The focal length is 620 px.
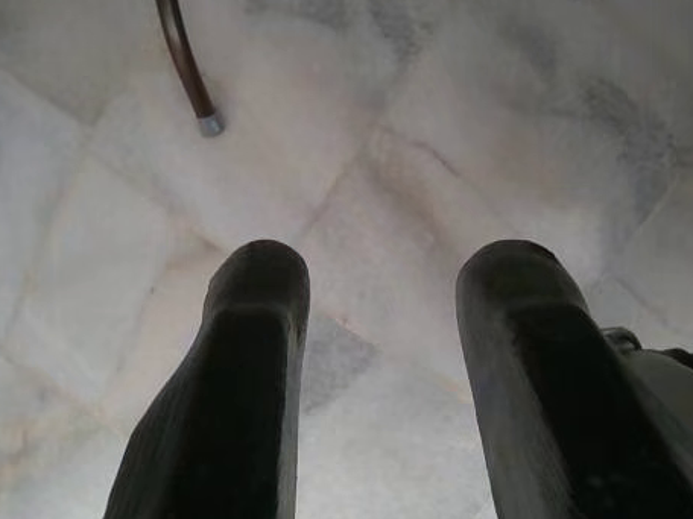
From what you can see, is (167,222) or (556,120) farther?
(167,222)

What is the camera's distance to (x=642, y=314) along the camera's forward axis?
2.025 feet

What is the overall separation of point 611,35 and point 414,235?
0.900 feet

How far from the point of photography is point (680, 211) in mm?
603

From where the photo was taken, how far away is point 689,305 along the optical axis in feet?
2.001

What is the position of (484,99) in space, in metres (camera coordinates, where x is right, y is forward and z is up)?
(0.139, 0.627, 0.162)

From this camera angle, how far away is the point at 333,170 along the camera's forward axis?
654 mm

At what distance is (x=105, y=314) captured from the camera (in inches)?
27.91

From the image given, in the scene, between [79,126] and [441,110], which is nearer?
[441,110]

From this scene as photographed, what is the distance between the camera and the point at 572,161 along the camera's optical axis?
61.5 cm

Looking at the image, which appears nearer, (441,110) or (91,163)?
(441,110)

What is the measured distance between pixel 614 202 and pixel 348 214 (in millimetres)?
263

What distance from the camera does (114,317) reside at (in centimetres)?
70.7

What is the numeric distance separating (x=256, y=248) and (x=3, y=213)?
730mm

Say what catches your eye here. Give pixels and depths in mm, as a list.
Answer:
- floor (456, 78): 632 mm

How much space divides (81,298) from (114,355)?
0.250 feet

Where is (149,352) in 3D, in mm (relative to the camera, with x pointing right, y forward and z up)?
(-220, 703, -104)

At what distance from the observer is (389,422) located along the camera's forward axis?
0.664 m
